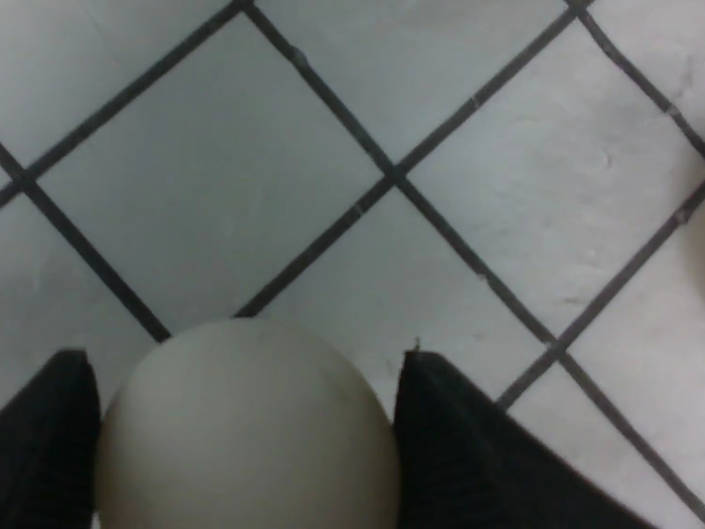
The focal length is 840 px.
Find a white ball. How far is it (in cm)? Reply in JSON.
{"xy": [248, 439], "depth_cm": 9.7}
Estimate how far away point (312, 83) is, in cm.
14.5
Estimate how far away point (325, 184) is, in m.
0.142
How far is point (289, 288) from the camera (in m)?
0.138
